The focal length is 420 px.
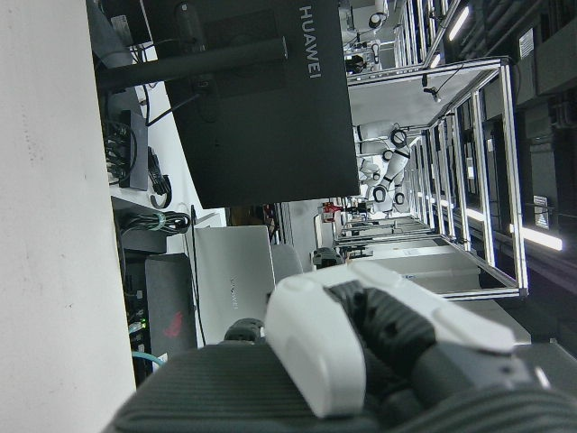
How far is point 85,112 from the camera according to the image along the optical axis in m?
0.557

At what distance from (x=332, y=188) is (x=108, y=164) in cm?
38.5

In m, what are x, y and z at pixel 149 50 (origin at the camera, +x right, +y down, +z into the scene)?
(-0.308, -0.369, 0.915)

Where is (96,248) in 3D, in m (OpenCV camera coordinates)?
(-0.258, 0.039, 0.558)

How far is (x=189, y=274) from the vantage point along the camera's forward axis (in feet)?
2.899

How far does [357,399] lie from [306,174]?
0.690 metres

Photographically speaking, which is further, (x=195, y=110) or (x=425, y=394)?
(x=195, y=110)

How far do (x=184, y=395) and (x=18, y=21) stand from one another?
0.525 meters

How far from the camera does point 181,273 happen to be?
85.4 centimetres

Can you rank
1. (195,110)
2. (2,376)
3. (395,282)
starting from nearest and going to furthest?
(395,282)
(2,376)
(195,110)

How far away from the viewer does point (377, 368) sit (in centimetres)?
9.2

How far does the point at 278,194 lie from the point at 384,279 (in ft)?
2.275

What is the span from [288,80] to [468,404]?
681 millimetres

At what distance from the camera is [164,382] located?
9.4cm

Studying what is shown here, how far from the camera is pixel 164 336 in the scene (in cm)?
77.9

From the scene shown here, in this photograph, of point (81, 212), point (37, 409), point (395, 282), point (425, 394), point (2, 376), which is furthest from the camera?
point (81, 212)

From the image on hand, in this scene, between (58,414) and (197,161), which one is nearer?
(58,414)

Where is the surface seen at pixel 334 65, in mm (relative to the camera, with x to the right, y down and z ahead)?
(71, -247, 669)

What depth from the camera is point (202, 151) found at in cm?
81.5

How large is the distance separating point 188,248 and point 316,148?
396 millimetres

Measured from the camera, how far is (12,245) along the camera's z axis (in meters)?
0.427

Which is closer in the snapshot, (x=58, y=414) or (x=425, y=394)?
(x=425, y=394)

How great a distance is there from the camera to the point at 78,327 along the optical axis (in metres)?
0.509
